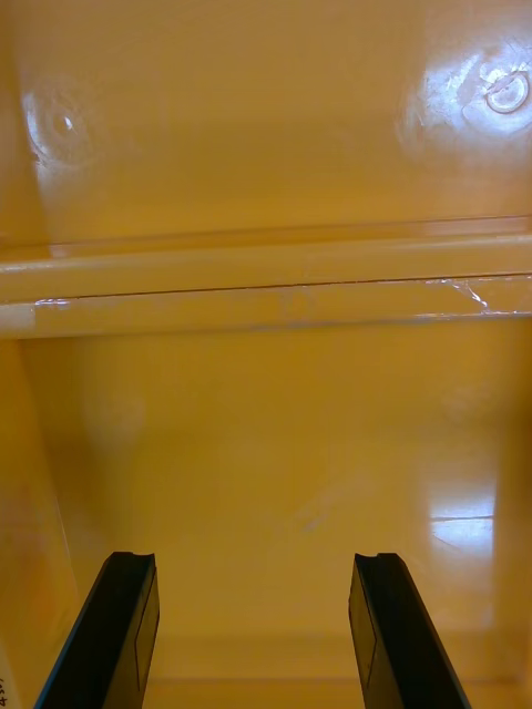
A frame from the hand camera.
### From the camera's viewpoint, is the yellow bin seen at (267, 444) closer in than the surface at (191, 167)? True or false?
False.

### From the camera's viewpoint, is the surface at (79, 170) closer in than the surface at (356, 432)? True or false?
True.

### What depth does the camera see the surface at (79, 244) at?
22.5 centimetres.

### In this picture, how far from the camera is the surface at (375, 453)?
25.5 centimetres.

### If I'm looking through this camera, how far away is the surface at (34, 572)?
24.7 centimetres.

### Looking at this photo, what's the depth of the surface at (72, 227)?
22.4 centimetres.

